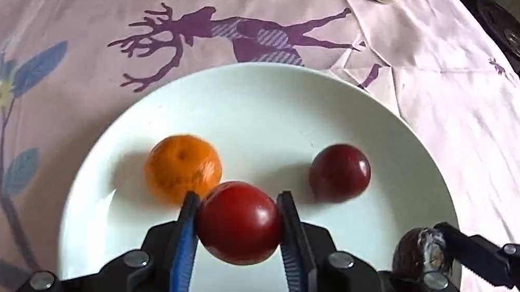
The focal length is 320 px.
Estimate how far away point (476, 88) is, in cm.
28.4
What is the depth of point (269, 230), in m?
0.103
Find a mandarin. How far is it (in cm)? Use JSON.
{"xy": [183, 164], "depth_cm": 17.5}
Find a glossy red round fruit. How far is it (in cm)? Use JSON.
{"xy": [238, 220], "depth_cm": 10.0}
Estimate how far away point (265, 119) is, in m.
0.230
